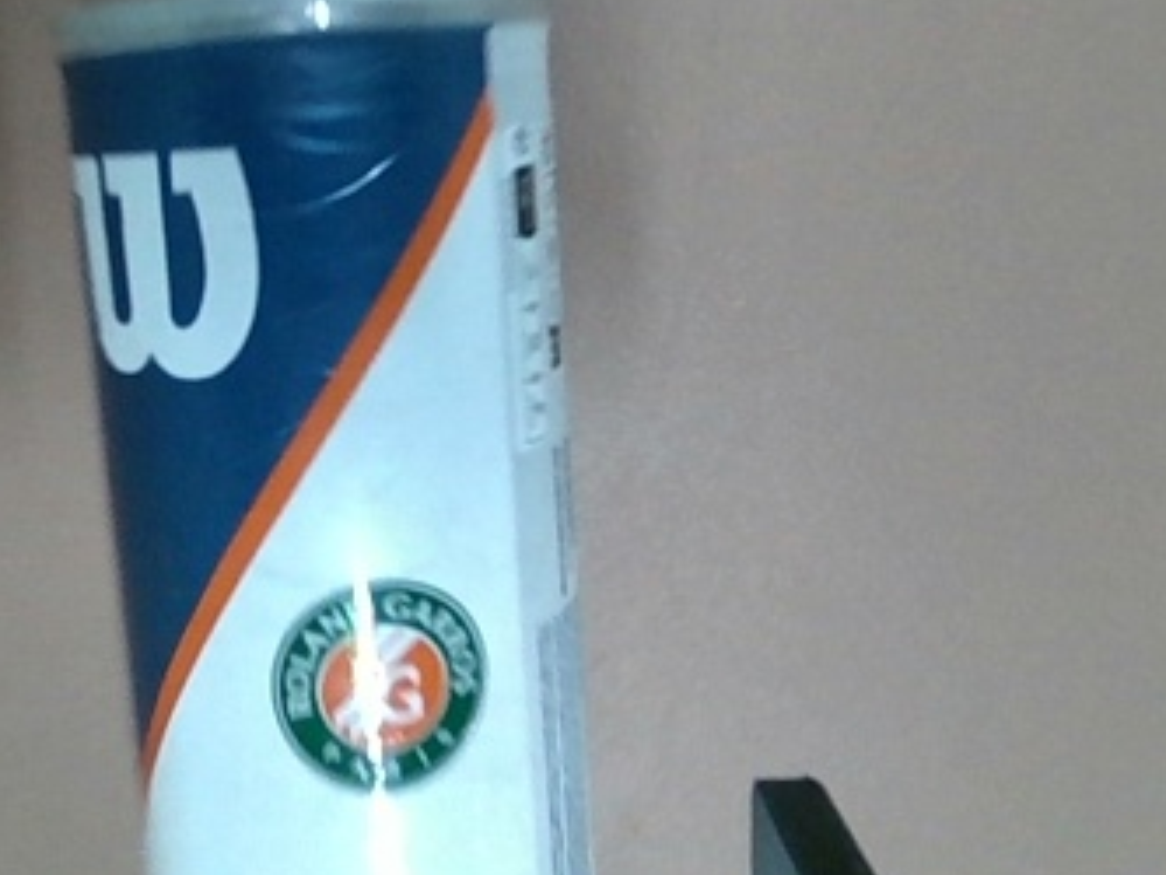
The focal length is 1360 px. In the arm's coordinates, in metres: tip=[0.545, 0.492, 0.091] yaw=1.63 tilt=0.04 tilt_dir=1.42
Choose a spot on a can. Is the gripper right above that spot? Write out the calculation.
Can: at (337, 628)
Where the gripper would land: (357, 806)
Offset right in the picture ~ -0.002 m
Offset up in the picture ~ 0.023 m
Picture right, in the arm's axes = (cos(yaw), sin(yaw)) = (cos(1.63), sin(1.63)) = (-0.059, 0.998)
Picture up, in the arm's axes = (-sin(yaw), cos(yaw)) = (-0.998, -0.059)
Move = offset right * picture right + offset up * picture up = -0.002 * (-0.059, 0.998) + 0.023 * (-0.998, -0.059) = (-0.023, -0.003) m
New position = tip + move = (0.545, 0.492) + (-0.023, -0.003) = (0.522, 0.489) m
Length of the move = sqrt((-0.023)**2 + (-0.003)**2) = 0.023 m
Lined up (within 0.02 m)? 0.023 >= 0.02, so no
